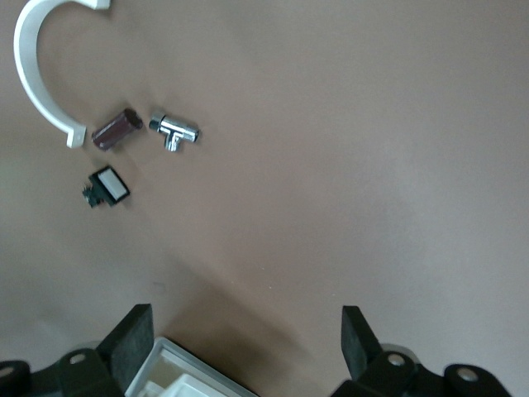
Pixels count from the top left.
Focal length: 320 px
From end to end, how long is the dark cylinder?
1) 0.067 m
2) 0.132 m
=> 1) 0.067 m
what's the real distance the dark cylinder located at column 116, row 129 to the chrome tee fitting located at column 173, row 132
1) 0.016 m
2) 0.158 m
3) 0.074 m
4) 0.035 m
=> 3) 0.074 m
